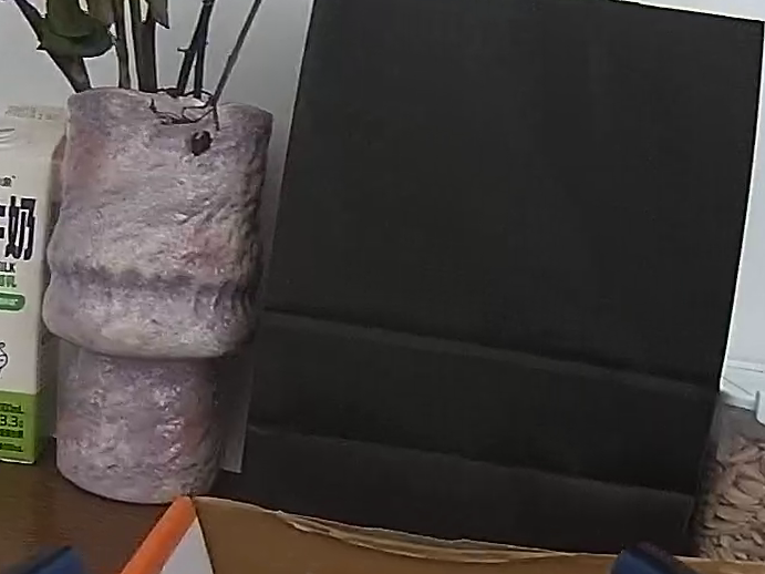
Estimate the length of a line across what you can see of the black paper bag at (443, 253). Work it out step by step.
True size ≈ 25.2 cm
Edges: (277, 226), (732, 302)
Size in the image = √((732 - 277)² + (302 - 226)²) = 461 px
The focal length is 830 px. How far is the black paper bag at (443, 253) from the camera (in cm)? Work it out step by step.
Distance from the camera = focal length × true size / size in the image = 830 × 25.2 / 461 = 45.4 cm
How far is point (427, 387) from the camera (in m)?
0.450
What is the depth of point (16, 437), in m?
0.514
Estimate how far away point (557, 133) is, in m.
0.423
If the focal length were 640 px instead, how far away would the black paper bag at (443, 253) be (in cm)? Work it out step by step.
Distance from the camera = focal length × true size / size in the image = 640 × 25.2 / 461 = 35.0 cm
